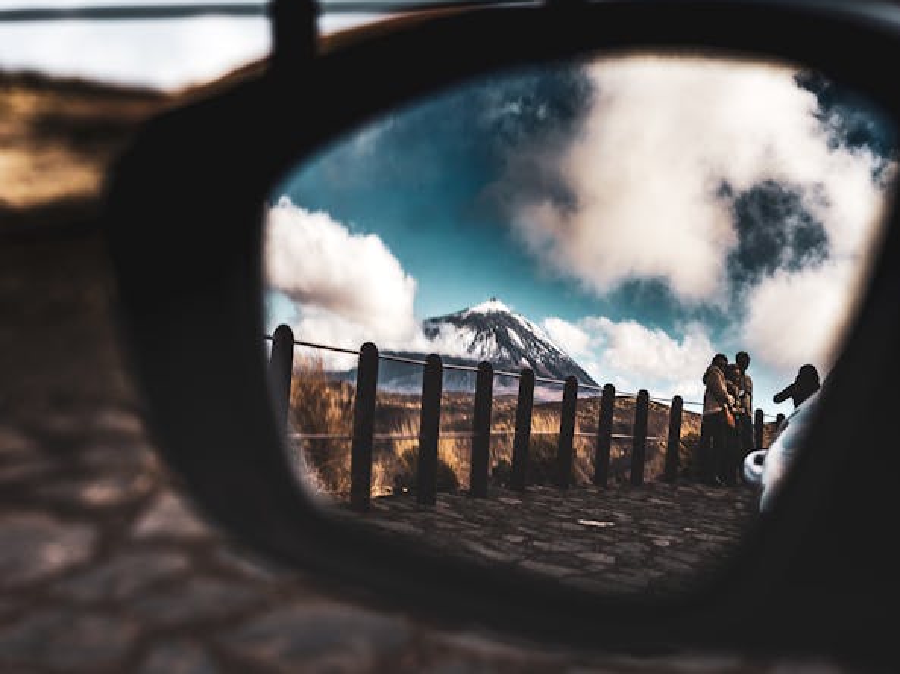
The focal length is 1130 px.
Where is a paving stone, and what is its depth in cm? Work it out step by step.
Position in the image: (122, 576)
Edges: (55, 594), (188, 557)
Apparent size = √((188 − 55)² + (594 − 557)²) = 138 px
Actual size ≈ 32.0 cm
Depth = focal length × actual size / apparent size = 1130 × 32.0 / 138 = 262.0 cm
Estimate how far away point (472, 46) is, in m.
1.670
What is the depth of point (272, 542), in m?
1.762
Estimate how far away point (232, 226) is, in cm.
186.1
